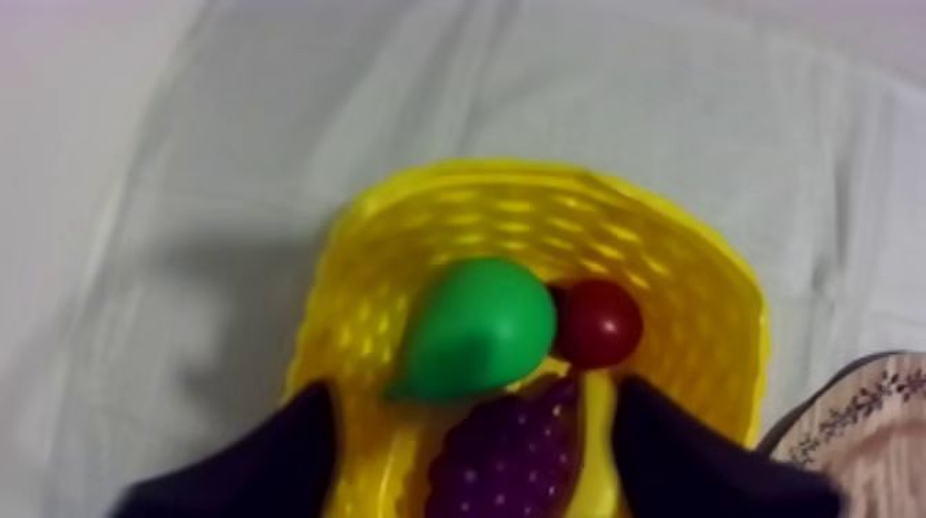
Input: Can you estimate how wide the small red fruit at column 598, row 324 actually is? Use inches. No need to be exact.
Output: Approx. 2 inches
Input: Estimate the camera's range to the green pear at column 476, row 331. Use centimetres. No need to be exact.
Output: Approx. 27 centimetres
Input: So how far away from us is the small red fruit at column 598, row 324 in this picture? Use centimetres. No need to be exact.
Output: Approx. 28 centimetres
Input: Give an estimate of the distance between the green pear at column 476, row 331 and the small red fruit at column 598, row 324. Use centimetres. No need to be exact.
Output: Approx. 7 centimetres
